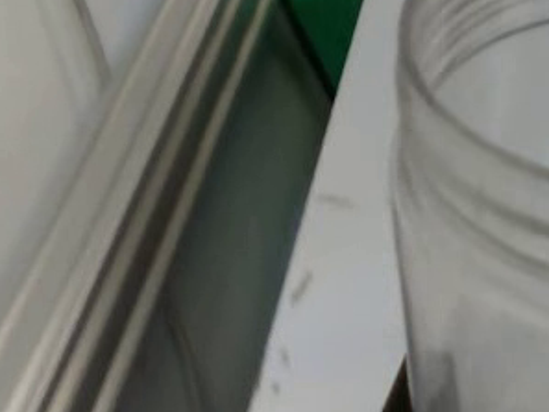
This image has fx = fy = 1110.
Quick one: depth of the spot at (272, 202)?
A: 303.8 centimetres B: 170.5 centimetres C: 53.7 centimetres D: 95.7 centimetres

D: 95.7 centimetres

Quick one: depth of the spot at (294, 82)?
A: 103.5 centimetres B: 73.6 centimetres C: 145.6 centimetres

A: 103.5 centimetres

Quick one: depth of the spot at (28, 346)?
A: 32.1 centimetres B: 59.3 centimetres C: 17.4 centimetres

B: 59.3 centimetres

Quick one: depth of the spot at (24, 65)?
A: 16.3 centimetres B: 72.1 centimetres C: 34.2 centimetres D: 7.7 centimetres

B: 72.1 centimetres

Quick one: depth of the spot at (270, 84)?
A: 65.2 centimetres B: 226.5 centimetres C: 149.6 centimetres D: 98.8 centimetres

D: 98.8 centimetres

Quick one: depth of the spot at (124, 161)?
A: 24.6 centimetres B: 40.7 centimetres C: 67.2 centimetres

C: 67.2 centimetres

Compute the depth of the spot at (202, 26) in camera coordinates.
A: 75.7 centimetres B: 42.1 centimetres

A: 75.7 centimetres

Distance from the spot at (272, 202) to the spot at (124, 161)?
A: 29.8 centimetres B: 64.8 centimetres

A: 29.8 centimetres

